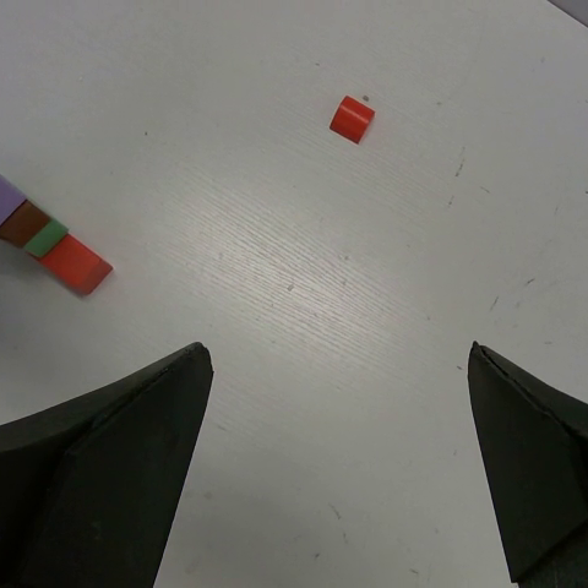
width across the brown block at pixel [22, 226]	2.8 cm
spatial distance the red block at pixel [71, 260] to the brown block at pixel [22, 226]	5.1 cm
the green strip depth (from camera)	34.8 cm
